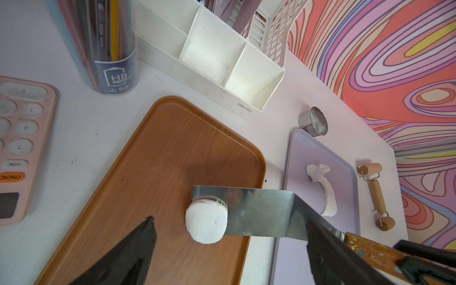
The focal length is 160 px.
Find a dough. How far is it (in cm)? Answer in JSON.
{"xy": [330, 198], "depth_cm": 39.2}
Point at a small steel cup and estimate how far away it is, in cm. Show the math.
Location: (313, 121)
Endpoints: (305, 111), (319, 135)
Apparent span = sqrt((319 - 305)**2 + (135 - 111)**2) = 28 px
Actual span ~ 6.5 cm
Depth = focal length * actual span / apparent span = 160 * 6.5 / 28 = 37.1 cm
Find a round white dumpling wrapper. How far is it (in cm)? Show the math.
Location: (206, 222)
Endpoints: (185, 219), (227, 219)
Apparent span = 227 - 185 = 42 px
Actual span ~ 5.5 cm
Depth = focal length * actual span / apparent span = 160 * 5.5 / 42 = 21.0 cm
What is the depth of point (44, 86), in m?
0.185
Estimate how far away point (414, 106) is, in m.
0.544
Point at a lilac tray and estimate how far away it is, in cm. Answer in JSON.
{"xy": [308, 152], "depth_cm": 40.0}
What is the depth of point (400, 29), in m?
0.400
